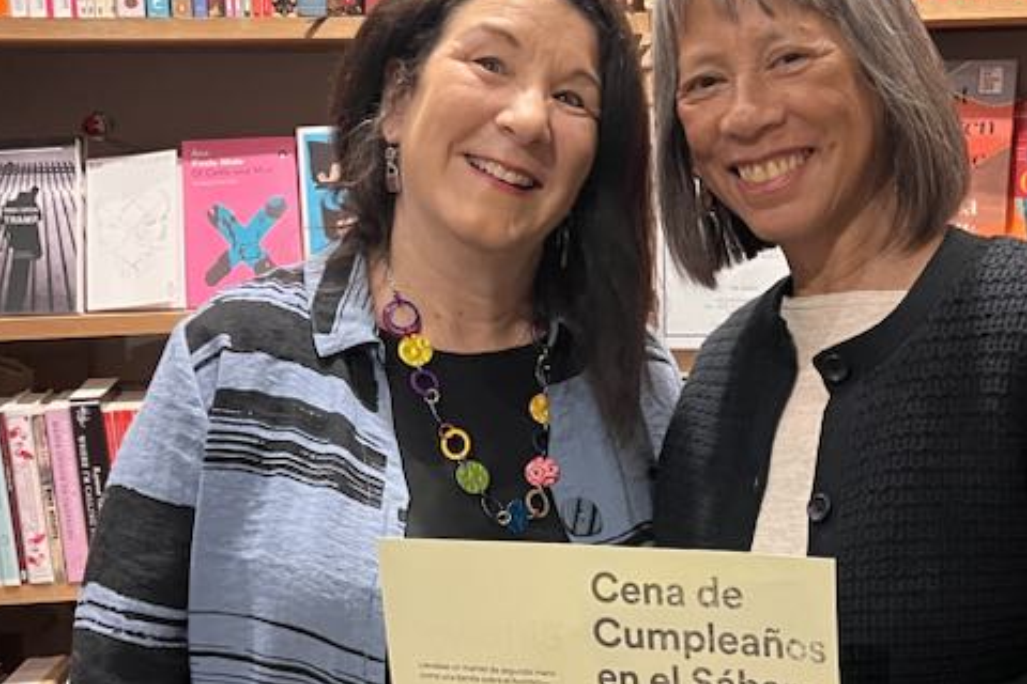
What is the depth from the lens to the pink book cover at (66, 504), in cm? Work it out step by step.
Opposite edges: (55, 400), (78, 584)
Actual size across the view: about 26.7 cm
Size in pixels = sqrt((78 - 55)^2 + (584 - 400)^2) = 185 px
Focal length: about 1460 px
Distance from the camera = focal length * actual size / size in pixels = 1460 * 26.7 / 185 = 210.7 cm
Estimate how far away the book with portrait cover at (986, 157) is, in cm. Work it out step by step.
Opposite edges: (982, 60), (982, 234)
Actual size across the view: about 24.2 cm
Size in pixels = 234 - 60 = 174 px
Distance from the camera = focal length * actual size / size in pixels = 1460 * 24.2 / 174 = 203.1 cm
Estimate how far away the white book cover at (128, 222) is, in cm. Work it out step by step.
Opposite edges: (132, 154), (135, 311)
Actual size across the view: about 22.4 cm
Size in pixels = sqrt((135 - 132)^2 + (311 - 154)^2) = 157 px
Distance from the camera = focal length * actual size / size in pixels = 1460 * 22.4 / 157 = 208.3 cm
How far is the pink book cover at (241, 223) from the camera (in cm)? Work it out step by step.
Opposite edges: (198, 141), (198, 307)
Actual size across the view: about 23.6 cm
Size in pixels = 307 - 141 = 166 px
Distance from the camera = focal length * actual size / size in pixels = 1460 * 23.6 / 166 = 207.6 cm
